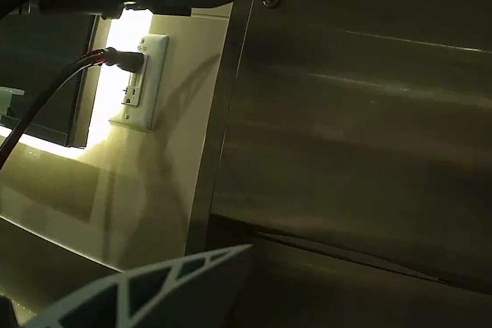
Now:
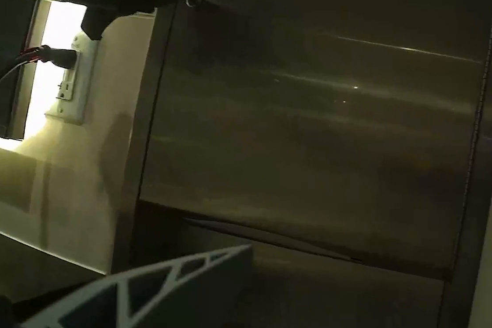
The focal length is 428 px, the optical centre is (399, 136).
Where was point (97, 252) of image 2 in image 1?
hidden
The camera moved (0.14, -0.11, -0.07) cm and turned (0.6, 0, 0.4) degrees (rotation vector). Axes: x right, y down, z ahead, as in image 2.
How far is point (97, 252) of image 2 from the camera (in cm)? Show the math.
Same point in image 1: hidden, so can't triangulate
Depth by eye ~ 51.2 cm
